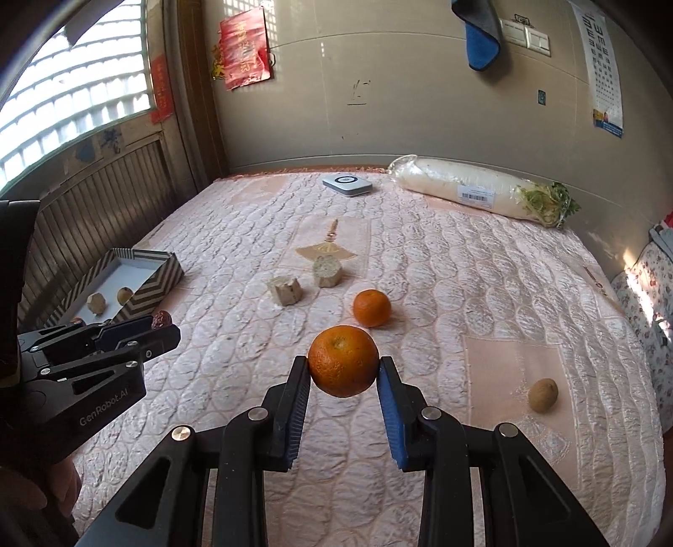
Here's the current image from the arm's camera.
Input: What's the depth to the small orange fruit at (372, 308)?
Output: 205 millimetres
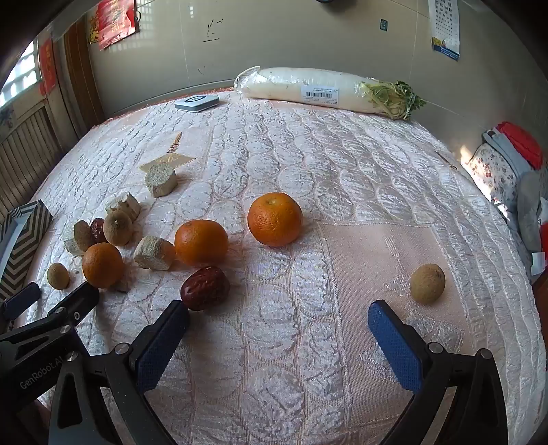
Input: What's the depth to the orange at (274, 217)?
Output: 118 millimetres
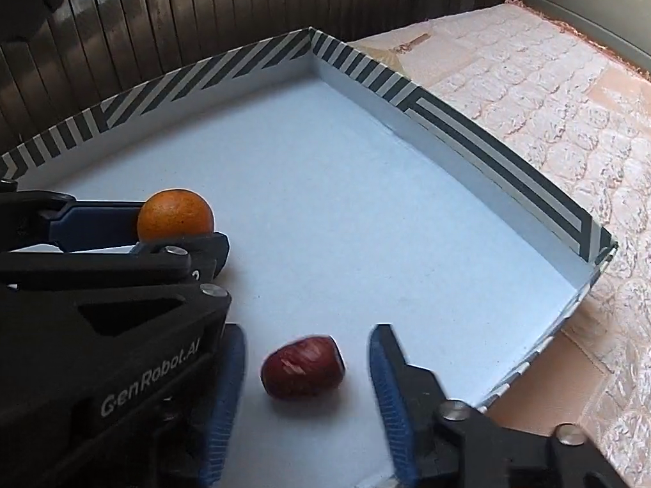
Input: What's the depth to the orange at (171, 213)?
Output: 145 millimetres
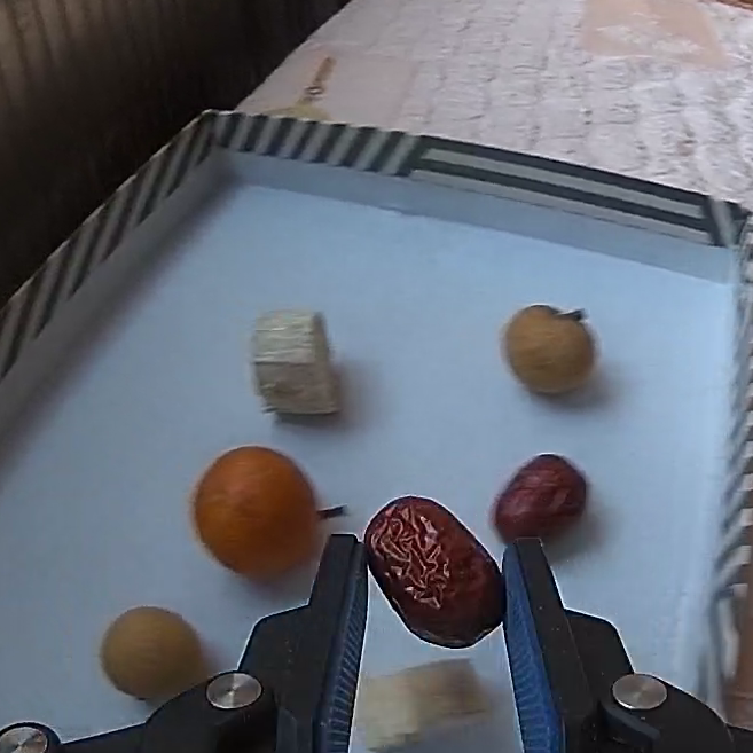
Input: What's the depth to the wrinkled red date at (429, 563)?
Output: 115 millimetres
